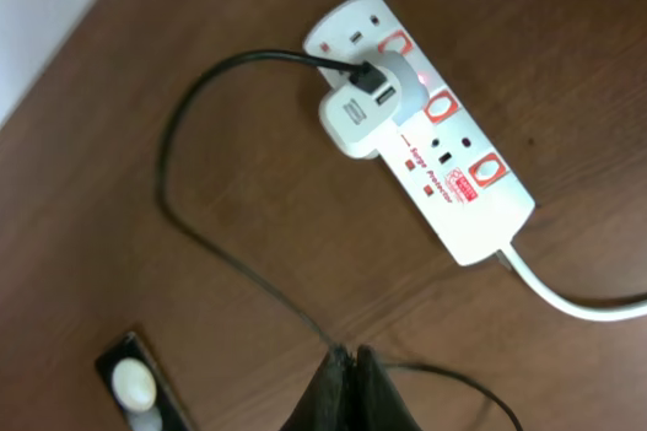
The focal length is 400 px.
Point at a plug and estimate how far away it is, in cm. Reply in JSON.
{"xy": [367, 107], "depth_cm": 25.3}
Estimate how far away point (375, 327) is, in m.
0.33
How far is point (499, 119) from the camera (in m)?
0.28
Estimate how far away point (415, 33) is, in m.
0.30
